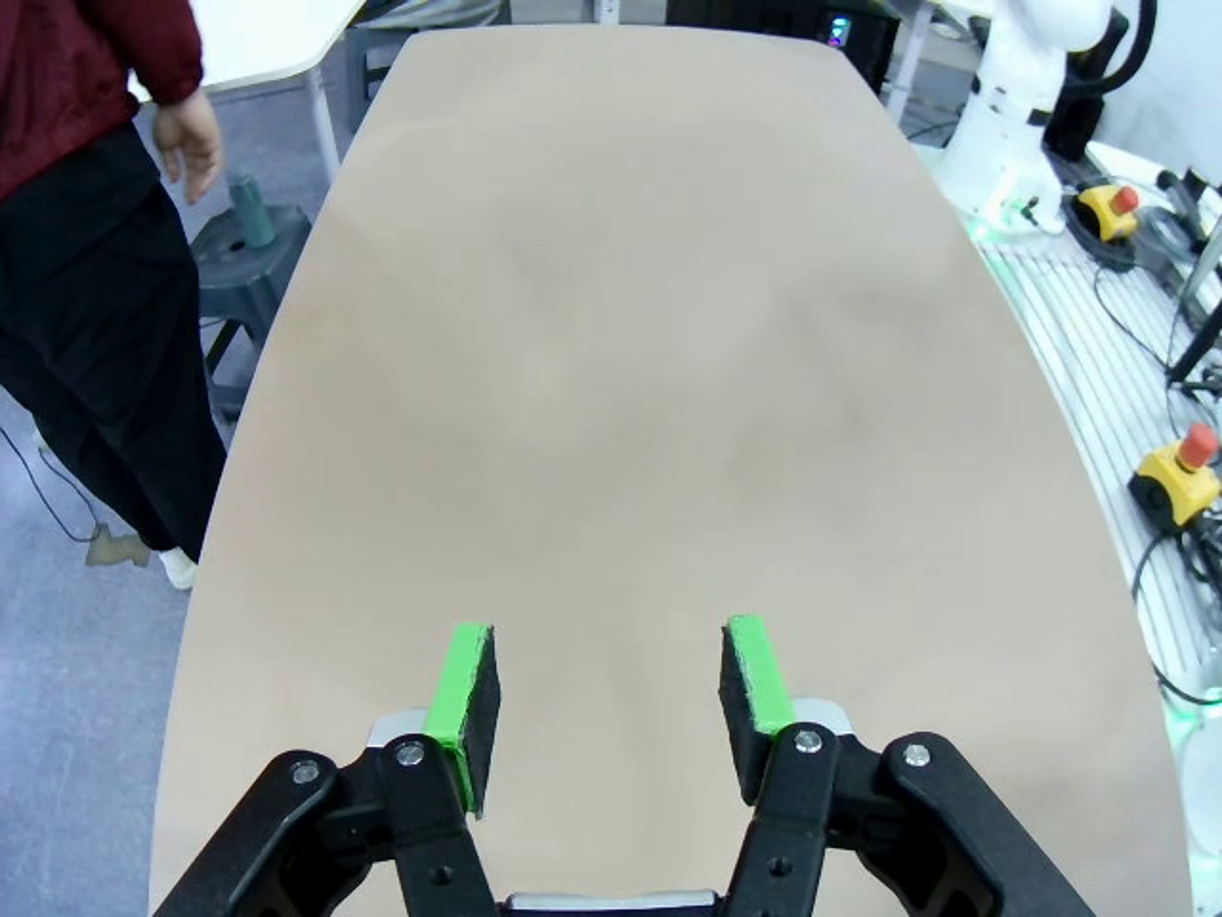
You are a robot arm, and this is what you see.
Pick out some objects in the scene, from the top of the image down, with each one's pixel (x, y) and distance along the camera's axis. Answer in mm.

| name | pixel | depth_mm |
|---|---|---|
| white table | [245, 42] | 832 |
| green cylindrical bottle | [254, 218] | 1197 |
| gray plastic stool | [241, 285] | 1175 |
| white table | [1116, 407] | 654 |

